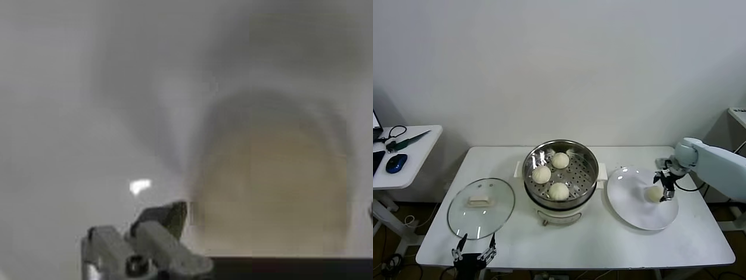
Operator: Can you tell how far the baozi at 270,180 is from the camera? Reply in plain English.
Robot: The camera is separated from the baozi at 270,180 by 10.0 inches.
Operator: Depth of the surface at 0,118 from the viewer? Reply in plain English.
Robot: The surface at 0,118 has a depth from the camera of 10.1 inches.
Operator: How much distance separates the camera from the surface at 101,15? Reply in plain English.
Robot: The camera sees the surface at 101,15 at a depth of 9.8 inches.
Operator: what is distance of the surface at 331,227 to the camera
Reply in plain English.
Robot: The camera is separated from the surface at 331,227 by 10.1 inches.
